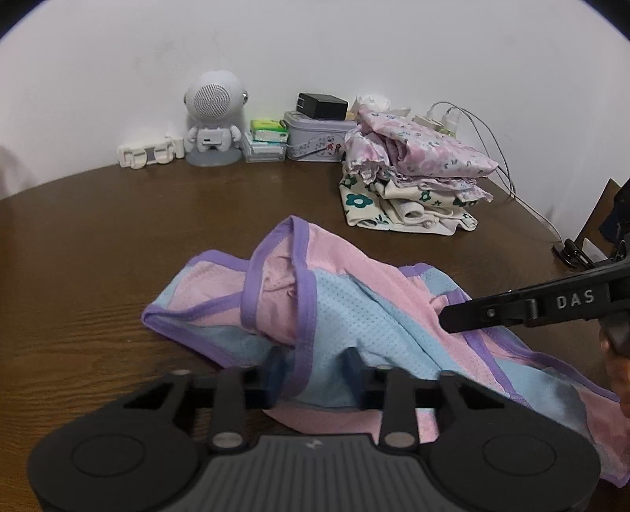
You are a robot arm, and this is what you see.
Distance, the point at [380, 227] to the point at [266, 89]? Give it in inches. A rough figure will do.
11 in.

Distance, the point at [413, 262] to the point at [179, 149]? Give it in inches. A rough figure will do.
14 in.

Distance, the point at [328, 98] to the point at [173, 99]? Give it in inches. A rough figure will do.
9 in.

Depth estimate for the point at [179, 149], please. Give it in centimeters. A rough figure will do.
36 cm.

